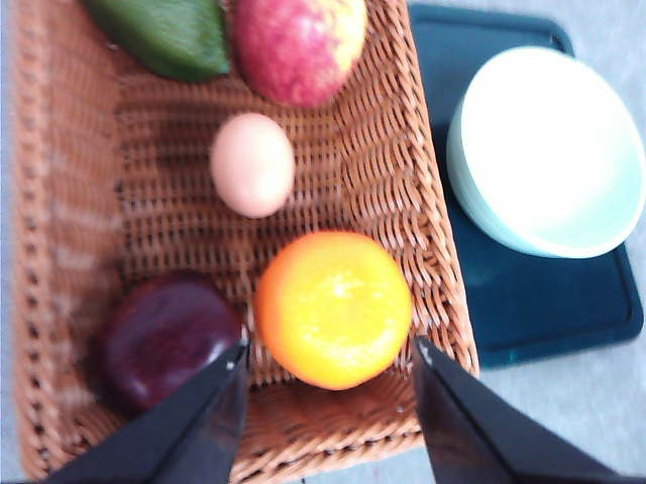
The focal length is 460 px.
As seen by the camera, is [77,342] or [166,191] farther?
[166,191]

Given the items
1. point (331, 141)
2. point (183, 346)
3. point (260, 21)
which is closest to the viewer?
point (183, 346)

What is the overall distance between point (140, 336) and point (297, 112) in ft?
0.559

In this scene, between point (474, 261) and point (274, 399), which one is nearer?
point (274, 399)

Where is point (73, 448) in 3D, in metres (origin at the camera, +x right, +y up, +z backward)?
(-0.100, -0.079, -0.176)

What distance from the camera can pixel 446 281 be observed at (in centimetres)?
23.8

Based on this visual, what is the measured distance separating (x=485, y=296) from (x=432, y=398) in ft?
0.740

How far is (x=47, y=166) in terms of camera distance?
0.193 m

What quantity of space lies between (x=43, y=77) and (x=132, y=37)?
0.054 m

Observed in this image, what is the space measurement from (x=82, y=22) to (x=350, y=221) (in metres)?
0.179

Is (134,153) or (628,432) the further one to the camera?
(628,432)

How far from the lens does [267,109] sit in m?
0.287

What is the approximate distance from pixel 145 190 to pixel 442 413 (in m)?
0.210

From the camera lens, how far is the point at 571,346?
0.324 metres

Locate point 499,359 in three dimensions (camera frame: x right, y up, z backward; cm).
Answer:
(10.8, -7.8, -30.4)

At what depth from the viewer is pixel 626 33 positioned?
0.429 metres

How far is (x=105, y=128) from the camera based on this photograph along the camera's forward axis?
24.3 cm

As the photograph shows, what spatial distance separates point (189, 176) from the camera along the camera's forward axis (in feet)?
0.858

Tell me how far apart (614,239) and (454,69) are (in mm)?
168

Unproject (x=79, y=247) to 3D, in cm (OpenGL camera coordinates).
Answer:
(-11.4, -0.3, -20.5)

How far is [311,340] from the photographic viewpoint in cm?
20.6

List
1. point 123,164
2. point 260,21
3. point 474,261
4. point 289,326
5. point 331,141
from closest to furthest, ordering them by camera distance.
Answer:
point 289,326 → point 260,21 → point 123,164 → point 331,141 → point 474,261

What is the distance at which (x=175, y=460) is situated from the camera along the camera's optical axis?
0.252ft
